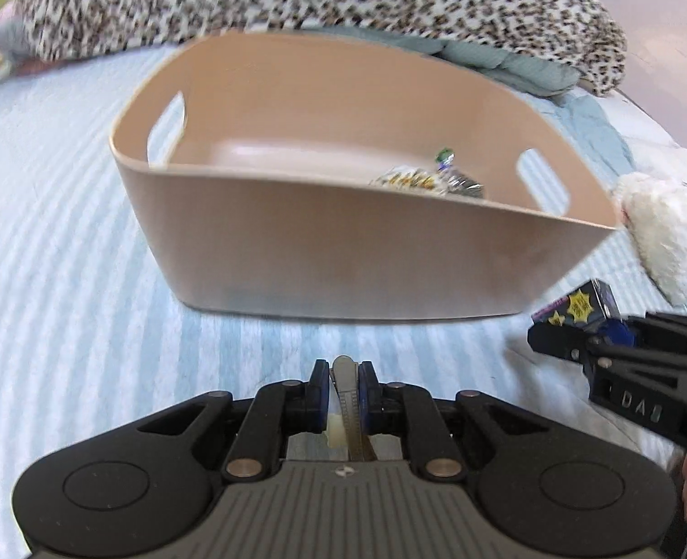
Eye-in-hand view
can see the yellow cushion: Nope
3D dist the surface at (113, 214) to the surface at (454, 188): 28.6 centimetres
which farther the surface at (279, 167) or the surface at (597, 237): The surface at (279, 167)
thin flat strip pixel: (347, 391)
